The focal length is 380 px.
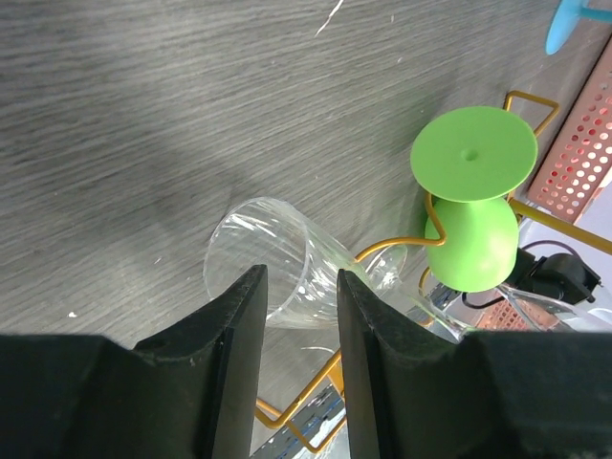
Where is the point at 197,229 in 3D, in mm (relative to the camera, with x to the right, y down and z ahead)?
(-48, -1, 165)

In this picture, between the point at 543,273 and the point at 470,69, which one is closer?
the point at 470,69

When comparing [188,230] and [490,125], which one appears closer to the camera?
[188,230]

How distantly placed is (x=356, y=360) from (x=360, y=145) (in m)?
0.151

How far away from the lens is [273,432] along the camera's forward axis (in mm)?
375

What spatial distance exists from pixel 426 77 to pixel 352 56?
77 millimetres

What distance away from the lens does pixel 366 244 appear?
29.6cm

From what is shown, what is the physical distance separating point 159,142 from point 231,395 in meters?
0.092

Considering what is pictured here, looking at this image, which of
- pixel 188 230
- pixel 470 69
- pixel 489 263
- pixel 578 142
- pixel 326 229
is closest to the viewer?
pixel 188 230

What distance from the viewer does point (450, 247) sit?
320 mm

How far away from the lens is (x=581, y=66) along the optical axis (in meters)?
0.468

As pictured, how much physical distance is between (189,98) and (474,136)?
0.194 m

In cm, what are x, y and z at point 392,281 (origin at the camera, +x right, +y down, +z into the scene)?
(8.6, 5.0, 37.3)

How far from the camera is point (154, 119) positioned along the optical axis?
4.99 inches

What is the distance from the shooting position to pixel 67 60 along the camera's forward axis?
10.1cm

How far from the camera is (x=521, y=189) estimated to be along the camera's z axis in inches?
23.44

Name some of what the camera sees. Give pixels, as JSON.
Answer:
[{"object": "clear glass bowl", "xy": [273, 239]}]

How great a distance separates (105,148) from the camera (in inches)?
4.74
